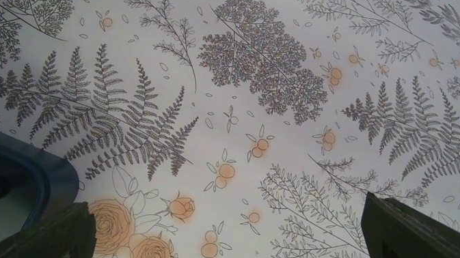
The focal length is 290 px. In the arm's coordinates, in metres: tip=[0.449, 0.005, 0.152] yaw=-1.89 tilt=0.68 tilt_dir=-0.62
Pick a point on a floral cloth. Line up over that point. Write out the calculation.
Floral cloth: at (250, 83)
Where the gripper would land: (196, 193)
Error right in the image ≈ 0.044 m
Error up in the image ≈ 0.090 m
Image right, in the arm's axes = (cos(yaw), sin(yaw)) = (cos(-1.89), sin(-1.89)) = (-0.314, -0.949)
Image up, in the arm's axes = (-sin(yaw), cos(yaw)) = (0.949, -0.314)
Move = error right · image right + error up · image up = 0.044 · (-0.314, -0.949) + 0.090 · (0.949, -0.314) = (0.072, -0.070) m
New position = tip + move = (0.449, 0.005) + (0.072, -0.070) = (0.521, -0.065) m
Distance to move = √(0.072² + (-0.070)²) = 0.100 m
Lined up before moving (within 0.02 m)? 0.100 ≥ 0.02, so no
